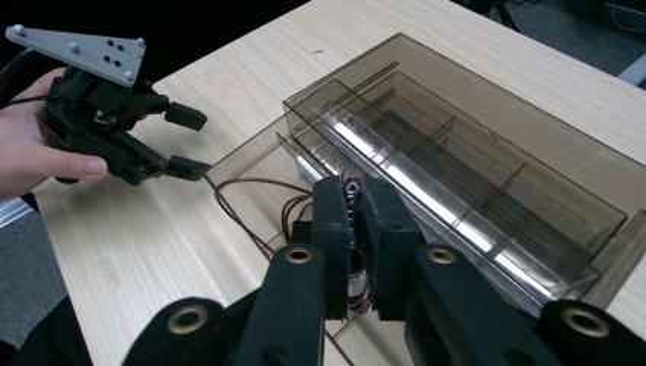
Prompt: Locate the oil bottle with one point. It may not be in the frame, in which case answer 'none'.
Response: none

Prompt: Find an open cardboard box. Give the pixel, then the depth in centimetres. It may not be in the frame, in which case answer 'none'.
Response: none

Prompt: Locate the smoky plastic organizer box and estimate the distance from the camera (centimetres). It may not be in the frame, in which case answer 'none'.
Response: (488, 144), 28.9 centimetres

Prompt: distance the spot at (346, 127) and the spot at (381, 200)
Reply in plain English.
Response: The spot at (346, 127) and the spot at (381, 200) sit about 19.1 centimetres from each other.

